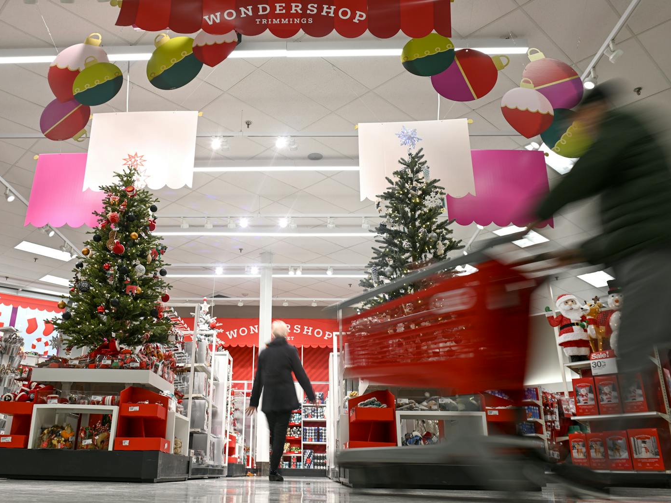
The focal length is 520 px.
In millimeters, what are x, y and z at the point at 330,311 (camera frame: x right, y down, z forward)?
(-31, 388, 3342)

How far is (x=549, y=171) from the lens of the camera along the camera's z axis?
8.62m

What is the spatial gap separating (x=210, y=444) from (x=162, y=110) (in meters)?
5.13

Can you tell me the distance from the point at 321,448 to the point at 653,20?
11.8 m

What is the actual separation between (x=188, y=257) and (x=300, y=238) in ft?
10.7

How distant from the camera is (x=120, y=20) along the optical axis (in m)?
3.64

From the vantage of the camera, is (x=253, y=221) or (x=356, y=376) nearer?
(x=356, y=376)

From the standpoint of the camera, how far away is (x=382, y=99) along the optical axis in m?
7.15

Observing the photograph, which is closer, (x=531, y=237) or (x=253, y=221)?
(x=531, y=237)

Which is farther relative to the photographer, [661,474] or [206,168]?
[206,168]

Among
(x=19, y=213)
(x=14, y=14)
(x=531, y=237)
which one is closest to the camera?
(x=531, y=237)

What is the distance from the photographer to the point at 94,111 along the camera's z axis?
24.2 feet

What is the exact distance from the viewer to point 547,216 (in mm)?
1945

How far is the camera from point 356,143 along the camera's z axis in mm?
8187

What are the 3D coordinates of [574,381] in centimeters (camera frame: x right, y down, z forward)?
(267, 145, 578)

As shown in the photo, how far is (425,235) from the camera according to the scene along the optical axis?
18.9 feet

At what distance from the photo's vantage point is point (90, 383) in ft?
16.2

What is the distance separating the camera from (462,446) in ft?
6.54

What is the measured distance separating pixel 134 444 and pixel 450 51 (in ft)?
14.2

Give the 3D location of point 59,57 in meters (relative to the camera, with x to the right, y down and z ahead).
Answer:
(-2.50, -1.76, 4.69)

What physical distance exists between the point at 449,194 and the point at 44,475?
16.1 feet

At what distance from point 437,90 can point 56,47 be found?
4.60 metres

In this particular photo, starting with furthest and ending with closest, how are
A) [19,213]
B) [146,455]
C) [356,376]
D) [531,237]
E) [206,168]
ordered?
[19,213], [206,168], [146,455], [356,376], [531,237]
